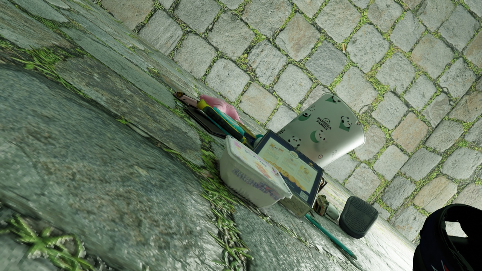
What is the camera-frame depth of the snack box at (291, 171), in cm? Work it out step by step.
Edge pixels: (253, 149), (316, 198)
Actual span across the line of sight ≈ 19.0 cm
Apparent span = √((316 - 253)² + (198 - 149)²) = 80 px
Focal length ≈ 350 px
Depth = focal length · actual span / apparent span = 350 · 19.0 / 80 = 83.1 cm
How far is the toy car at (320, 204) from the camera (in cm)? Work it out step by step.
Edge pixels: (325, 195), (318, 213)
Actual span across the line of sight ≈ 5.8 cm
Apparent span = √((325 - 318)² + (213 - 195)²) = 19 px
Depth = focal length · actual span / apparent span = 350 · 5.8 / 19 = 106.8 cm
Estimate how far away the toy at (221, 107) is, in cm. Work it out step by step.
Edge pixels: (199, 98), (242, 122)
Actual span across the line of sight ≈ 19.7 cm
Apparent span = √((242 - 199)² + (122 - 98)²) = 49 px
Depth = focal length · actual span / apparent span = 350 · 19.7 / 49 = 140.7 cm
